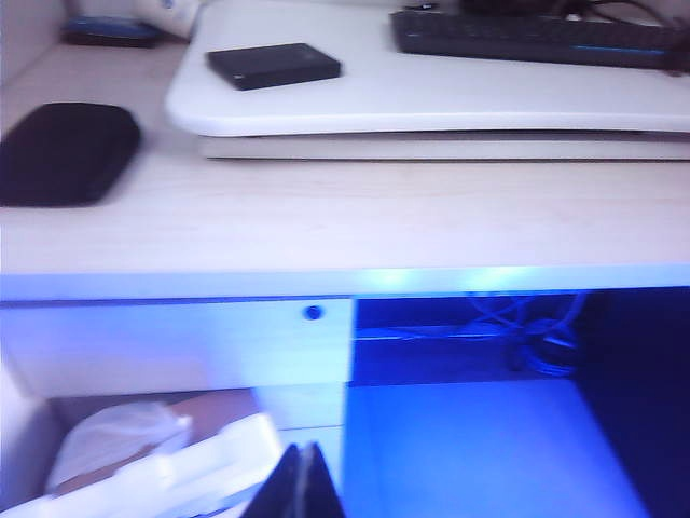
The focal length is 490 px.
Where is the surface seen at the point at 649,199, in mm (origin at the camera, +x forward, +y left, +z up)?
(468, -281, 58)

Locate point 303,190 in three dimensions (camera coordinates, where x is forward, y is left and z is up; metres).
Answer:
(0.441, 0.046, 0.063)

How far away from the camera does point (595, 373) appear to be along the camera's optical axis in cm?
122.8

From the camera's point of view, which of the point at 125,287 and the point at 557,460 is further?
the point at 557,460

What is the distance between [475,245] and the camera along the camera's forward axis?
1.293 ft

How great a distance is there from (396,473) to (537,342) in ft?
1.899

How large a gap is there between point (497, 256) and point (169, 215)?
10.40 inches

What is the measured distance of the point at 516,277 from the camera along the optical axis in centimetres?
38.1

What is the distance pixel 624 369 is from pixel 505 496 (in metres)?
0.410

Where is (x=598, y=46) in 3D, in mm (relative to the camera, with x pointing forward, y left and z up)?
(587, -292, 255)

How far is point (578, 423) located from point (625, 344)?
213 millimetres

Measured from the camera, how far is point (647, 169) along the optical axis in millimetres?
515

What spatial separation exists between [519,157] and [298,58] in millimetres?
248

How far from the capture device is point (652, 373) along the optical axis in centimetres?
104.5

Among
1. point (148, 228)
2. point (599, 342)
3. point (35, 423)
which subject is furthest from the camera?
point (599, 342)

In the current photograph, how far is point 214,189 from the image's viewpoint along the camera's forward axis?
0.432 m

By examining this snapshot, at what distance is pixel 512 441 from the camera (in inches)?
43.14

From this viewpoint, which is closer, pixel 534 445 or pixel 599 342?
pixel 534 445

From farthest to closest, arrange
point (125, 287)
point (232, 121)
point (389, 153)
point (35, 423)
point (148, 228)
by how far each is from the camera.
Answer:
point (35, 423), point (389, 153), point (232, 121), point (148, 228), point (125, 287)

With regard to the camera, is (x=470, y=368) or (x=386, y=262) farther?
(x=470, y=368)

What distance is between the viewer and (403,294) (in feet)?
1.237

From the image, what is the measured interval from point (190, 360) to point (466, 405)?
76.5 centimetres

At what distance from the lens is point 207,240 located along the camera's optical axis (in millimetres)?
376
